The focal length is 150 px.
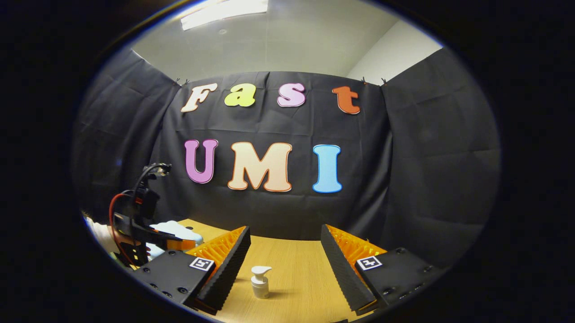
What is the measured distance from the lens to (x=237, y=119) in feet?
2.968

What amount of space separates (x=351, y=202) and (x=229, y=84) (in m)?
1.396

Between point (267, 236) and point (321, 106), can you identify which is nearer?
point (267, 236)

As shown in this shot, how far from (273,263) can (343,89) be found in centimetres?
137.0

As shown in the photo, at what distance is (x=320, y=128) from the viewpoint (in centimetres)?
88.0

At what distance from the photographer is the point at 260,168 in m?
0.835

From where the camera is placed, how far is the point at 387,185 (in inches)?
30.36

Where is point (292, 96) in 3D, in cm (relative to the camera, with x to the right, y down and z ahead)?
(2.9, -58.1, 95.4)

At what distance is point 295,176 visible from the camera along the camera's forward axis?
82.4 cm

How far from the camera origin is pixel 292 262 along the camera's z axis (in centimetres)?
52.8

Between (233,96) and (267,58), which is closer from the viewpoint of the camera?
(233,96)

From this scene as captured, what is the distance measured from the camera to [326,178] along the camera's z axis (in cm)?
80.7

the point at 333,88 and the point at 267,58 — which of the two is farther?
the point at 267,58

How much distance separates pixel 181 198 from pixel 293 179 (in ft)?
2.823

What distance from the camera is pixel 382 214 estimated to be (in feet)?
2.481

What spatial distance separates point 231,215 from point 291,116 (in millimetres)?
832

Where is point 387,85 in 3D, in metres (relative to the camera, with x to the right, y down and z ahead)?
(0.817, -0.757, 0.791)
